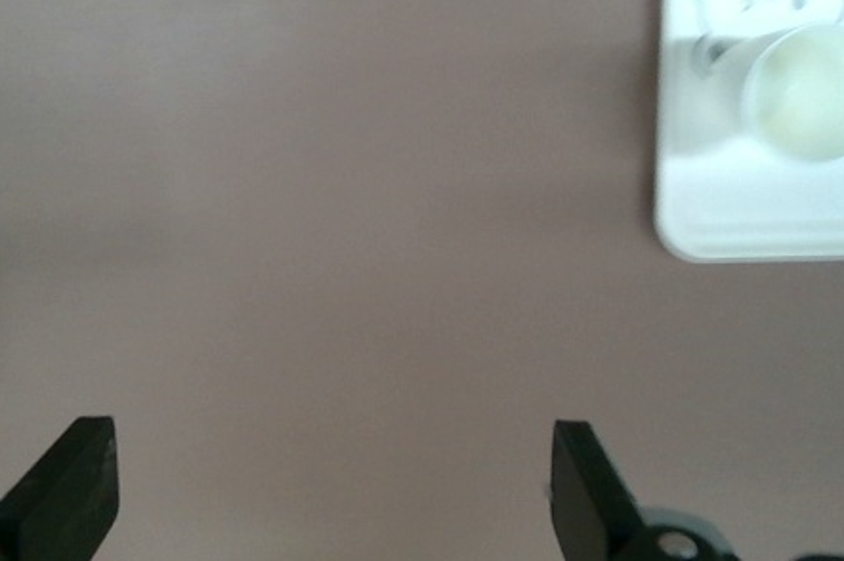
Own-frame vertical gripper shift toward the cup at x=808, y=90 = Up.
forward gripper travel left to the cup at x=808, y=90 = 29.8 centimeters.
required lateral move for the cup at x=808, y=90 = Right.
